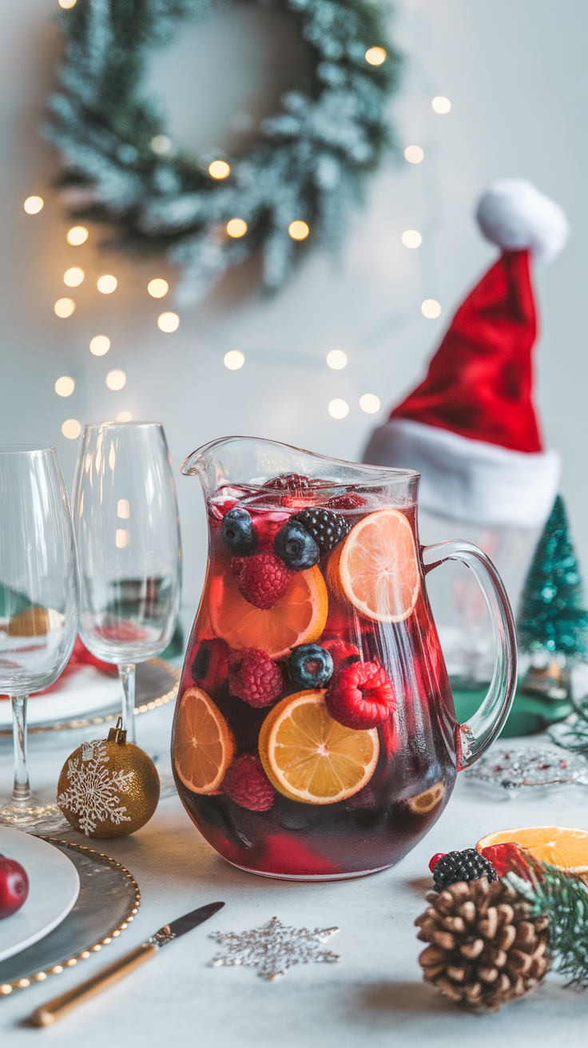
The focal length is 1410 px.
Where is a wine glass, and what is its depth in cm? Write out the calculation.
Position in the image: (127, 548)
Edge pixels: (124, 422), (130, 740)
Apparent size = √((130 − 124)² + (740 − 422)²) = 318 px
Real size ≈ 19.2 cm
Distance = focal length × real size / apparent size = 1410 × 19.2 / 318 = 85.1 cm
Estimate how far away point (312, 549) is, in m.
0.695
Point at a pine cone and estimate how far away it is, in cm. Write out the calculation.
Position in the image: (482, 943)
Edge pixels: (427, 895), (533, 986)
Apparent size = √((533 − 427)² + (986 − 895)²) = 140 px
Real size ≈ 6.0 cm
Distance = focal length × real size / apparent size = 1410 × 6.0 / 140 = 60.4 cm
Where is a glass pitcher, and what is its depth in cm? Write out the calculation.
Position in the image: (323, 667)
Edge pixels: (307, 453), (332, 877)
Apparent size = √((332 − 307)² + (877 − 453)²) = 425 px
Real size ≈ 21.4 cm
Distance = focal length × real size / apparent size = 1410 × 21.4 / 425 = 71.0 cm
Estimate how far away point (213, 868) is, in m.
0.739
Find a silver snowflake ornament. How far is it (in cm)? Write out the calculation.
Position in the image: (274, 949)
Edge pixels: (212, 958), (335, 954)
Apparent size = √((335 − 212)² + (958 − 954)²) = 123 px
Real size ≈ 5.7 cm
Distance = focal length × real size / apparent size = 1410 × 5.7 / 123 = 65.3 cm
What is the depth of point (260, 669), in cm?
69.0
